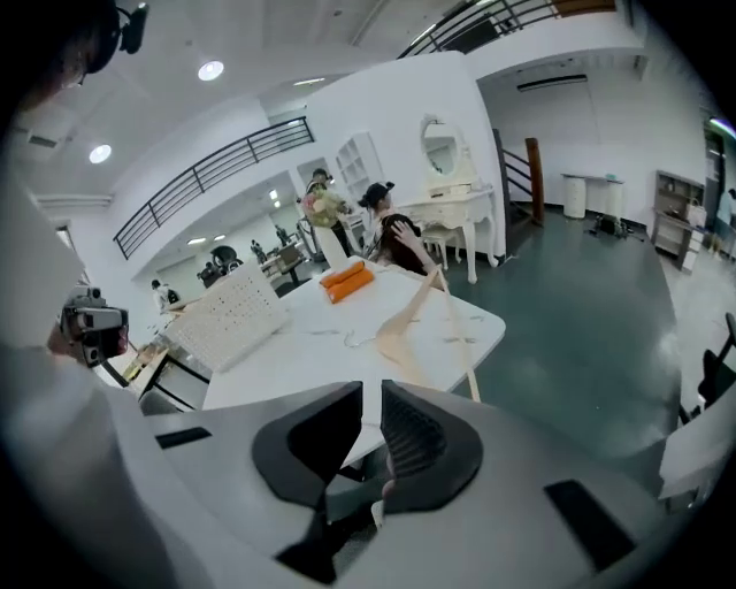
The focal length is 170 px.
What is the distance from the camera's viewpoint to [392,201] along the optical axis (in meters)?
2.498

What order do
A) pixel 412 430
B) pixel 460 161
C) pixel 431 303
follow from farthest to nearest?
pixel 460 161 > pixel 431 303 > pixel 412 430

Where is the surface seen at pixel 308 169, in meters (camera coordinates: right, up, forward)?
(-1.598, 3.335, 3.852)

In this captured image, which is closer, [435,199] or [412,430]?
[412,430]

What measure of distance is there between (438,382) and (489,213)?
1.660 meters

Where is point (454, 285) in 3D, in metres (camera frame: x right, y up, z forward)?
(0.833, 0.100, 1.596)

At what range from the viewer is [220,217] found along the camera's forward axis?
11.909 feet

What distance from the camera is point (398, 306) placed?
392 mm

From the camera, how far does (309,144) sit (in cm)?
340.8

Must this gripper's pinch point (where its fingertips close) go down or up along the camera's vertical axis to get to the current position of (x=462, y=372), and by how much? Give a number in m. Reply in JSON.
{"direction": "down", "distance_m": 0.055}

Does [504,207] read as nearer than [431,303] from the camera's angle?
No

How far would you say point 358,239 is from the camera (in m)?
3.142

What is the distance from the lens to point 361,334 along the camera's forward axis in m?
0.363

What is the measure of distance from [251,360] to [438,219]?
167.3cm

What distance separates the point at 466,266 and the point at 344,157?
2648mm

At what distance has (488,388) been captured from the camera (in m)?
0.815

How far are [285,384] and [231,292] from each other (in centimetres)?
28.8

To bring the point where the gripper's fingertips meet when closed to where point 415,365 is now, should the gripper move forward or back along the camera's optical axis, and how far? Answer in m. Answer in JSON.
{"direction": "forward", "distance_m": 0.150}

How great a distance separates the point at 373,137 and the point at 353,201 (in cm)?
130.5

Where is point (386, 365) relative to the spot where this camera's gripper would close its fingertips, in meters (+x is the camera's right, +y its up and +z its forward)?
(0.036, -0.063, 0.172)

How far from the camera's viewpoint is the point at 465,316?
0.962 feet

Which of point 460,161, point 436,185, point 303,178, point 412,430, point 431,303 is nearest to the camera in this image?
point 412,430

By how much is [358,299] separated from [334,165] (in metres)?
4.240

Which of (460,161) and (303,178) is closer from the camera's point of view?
(460,161)

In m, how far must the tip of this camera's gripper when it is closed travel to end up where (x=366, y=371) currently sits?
0.193

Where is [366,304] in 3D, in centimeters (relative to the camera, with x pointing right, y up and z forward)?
(-0.8, -2.1, 44.8)

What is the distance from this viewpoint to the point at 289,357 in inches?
15.30
